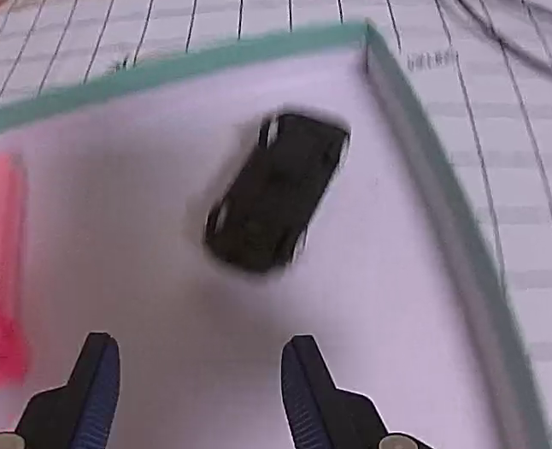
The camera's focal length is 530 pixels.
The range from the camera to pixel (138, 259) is 21.1 centimeters.
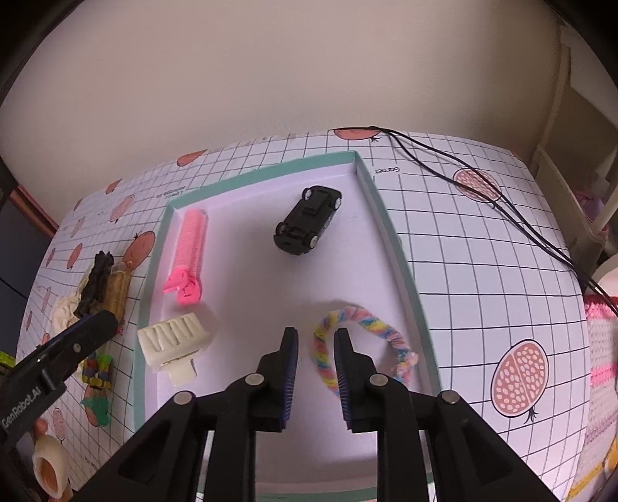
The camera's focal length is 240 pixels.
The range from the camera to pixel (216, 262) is 22.1 centimeters.
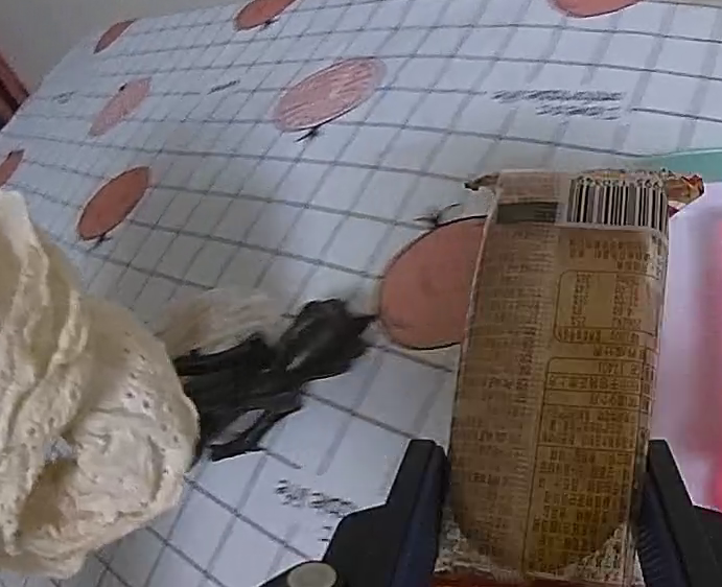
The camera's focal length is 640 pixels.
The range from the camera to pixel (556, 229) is 11.9 centimeters.
